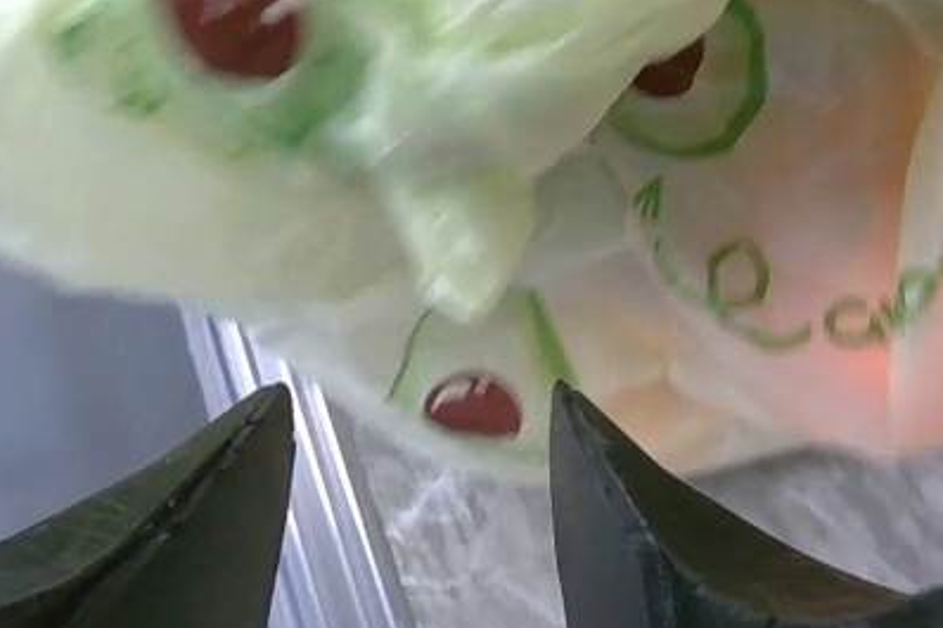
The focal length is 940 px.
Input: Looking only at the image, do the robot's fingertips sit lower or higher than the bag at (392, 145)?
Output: lower
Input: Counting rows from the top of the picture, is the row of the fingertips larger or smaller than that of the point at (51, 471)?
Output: smaller
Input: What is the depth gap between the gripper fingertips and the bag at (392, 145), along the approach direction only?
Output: approximately 1.0 centimeters
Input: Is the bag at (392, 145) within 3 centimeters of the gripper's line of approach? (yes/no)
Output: no
